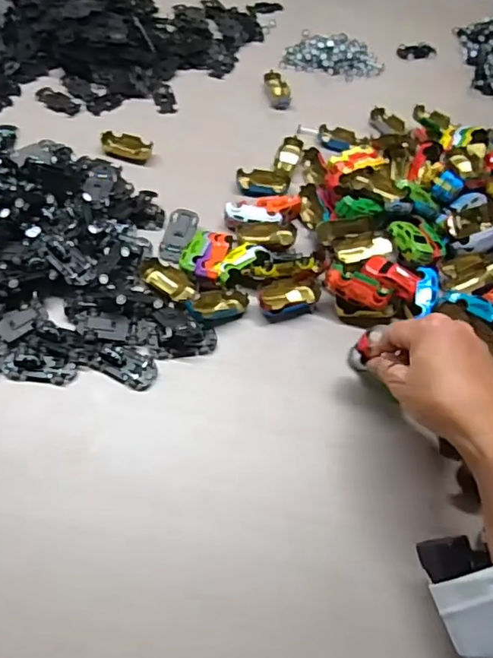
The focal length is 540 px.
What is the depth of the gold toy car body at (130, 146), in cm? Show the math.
Opposite edges: (100, 140), (152, 154)
Actual size ≈ 6.6 cm
Size in pixels = √((152 - 100)² + (154 - 140)²) = 54 px
Depth = focal length × actual size / size in pixels = 540 × 6.6 / 54 = 66.0 cm
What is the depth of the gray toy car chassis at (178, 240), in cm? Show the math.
Opposite edges: (188, 210), (167, 262)
Actual size ≈ 6.0 cm
Size in pixels = √((188 - 167)² + (262 - 210)²) = 56 px
Depth = focal length × actual size / size in pixels = 540 × 6.0 / 56 = 57.9 cm
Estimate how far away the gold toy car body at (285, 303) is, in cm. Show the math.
Opposite edges: (259, 305), (320, 290)
Actual size ≈ 6.3 cm
Size in pixels = √((320 - 259)² + (305 - 290)²) = 63 px
Depth = focal length × actual size / size in pixels = 540 × 6.3 / 63 = 54.0 cm
